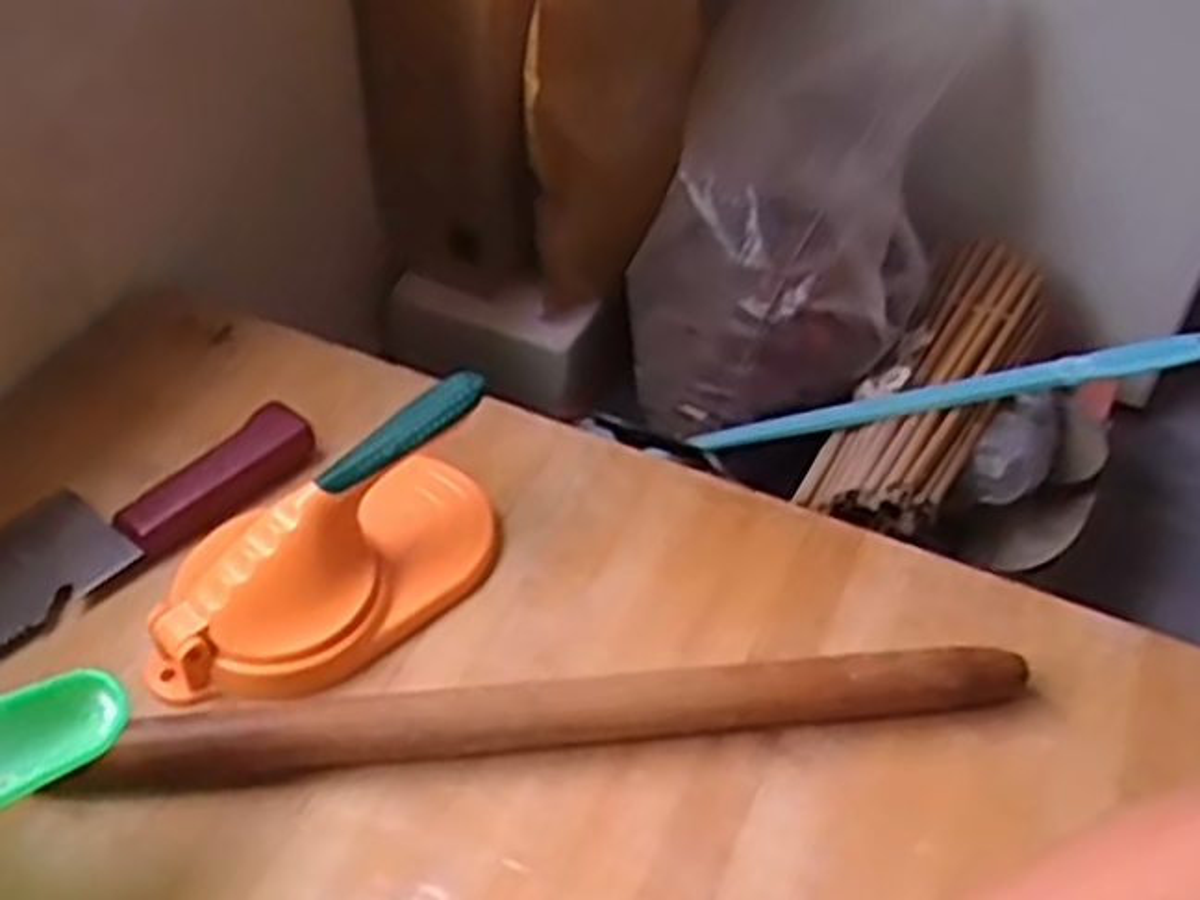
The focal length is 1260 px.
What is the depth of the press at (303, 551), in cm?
53.5
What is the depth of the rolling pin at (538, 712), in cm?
50.2
